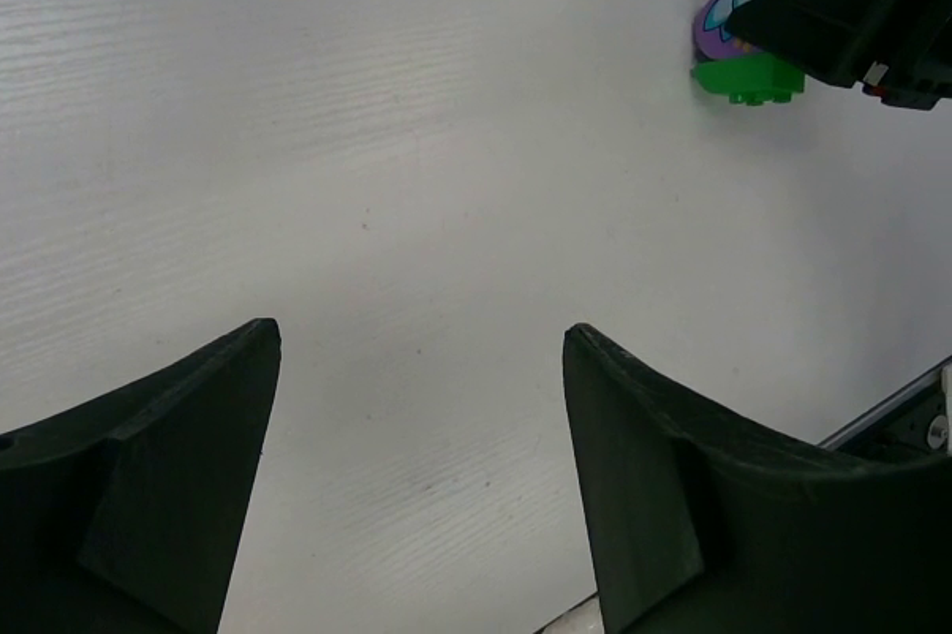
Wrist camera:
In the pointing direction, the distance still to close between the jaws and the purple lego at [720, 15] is 24.1 cm.
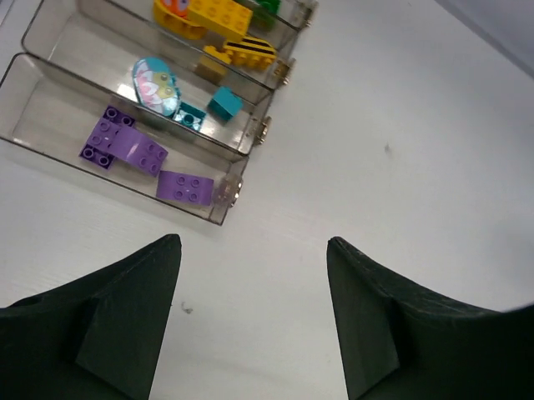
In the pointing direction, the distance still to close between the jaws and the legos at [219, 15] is 29.3 cm.
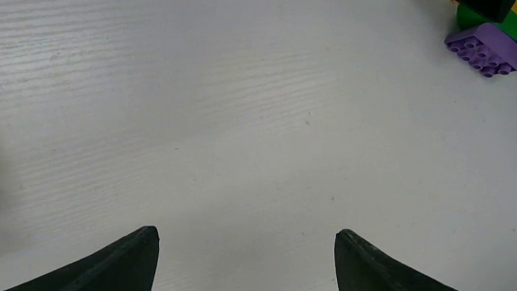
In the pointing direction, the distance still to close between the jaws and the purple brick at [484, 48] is 21.4 cm.
